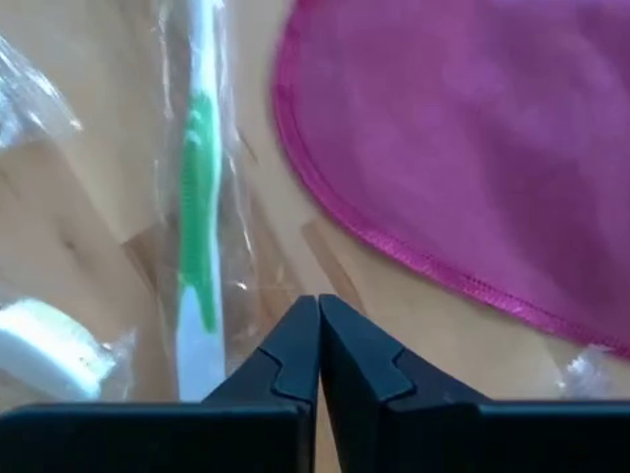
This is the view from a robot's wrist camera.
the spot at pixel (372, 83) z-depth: 4.7 inches.
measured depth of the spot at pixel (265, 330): 4.7 inches.
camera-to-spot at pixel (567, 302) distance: 5.2 inches.
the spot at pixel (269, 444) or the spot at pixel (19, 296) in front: The spot at pixel (269, 444).
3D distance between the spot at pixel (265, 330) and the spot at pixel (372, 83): 2.9 inches.
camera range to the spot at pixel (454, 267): 5.0 inches.
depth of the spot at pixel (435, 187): 4.8 inches.
